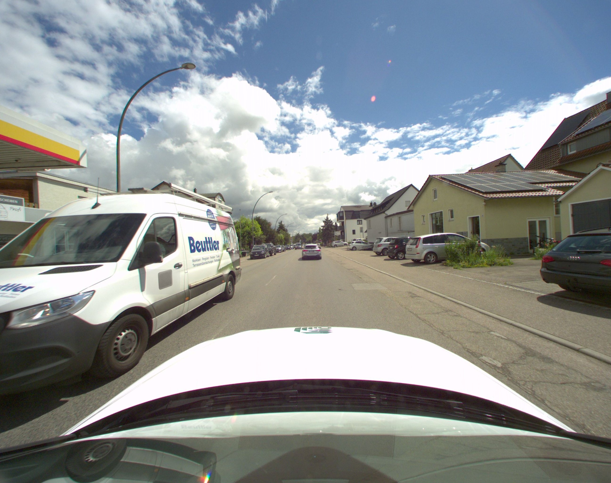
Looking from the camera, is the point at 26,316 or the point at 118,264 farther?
the point at 118,264

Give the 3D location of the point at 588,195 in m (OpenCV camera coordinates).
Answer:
(10.92, -1.72, 8.97)

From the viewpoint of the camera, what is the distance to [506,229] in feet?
46.2

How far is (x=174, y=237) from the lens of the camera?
4.00 metres

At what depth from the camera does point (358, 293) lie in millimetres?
6551

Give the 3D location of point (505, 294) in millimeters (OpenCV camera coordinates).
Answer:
(4752, 1301, 5536)

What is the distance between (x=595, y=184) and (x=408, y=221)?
1949cm

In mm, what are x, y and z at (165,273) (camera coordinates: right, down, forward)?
(-2321, 524, 3678)

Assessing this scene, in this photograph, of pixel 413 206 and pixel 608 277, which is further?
pixel 413 206

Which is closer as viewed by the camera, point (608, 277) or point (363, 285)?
point (608, 277)

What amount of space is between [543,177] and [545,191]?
3.61 metres

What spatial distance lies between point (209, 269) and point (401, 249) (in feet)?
43.2

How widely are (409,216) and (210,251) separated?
27251mm

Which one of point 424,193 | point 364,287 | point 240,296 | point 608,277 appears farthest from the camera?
point 424,193

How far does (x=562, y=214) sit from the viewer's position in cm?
986

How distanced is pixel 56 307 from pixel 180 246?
6.18ft

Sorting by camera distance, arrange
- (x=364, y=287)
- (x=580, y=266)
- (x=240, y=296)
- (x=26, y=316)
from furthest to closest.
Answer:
(x=364, y=287) > (x=240, y=296) > (x=580, y=266) > (x=26, y=316)

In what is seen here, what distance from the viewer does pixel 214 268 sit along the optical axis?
5429 mm

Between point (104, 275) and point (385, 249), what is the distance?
776 inches

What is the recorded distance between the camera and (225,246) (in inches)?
250

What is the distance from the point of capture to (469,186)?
1544 centimetres

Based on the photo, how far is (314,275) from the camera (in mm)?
10614

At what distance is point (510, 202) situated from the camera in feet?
46.2
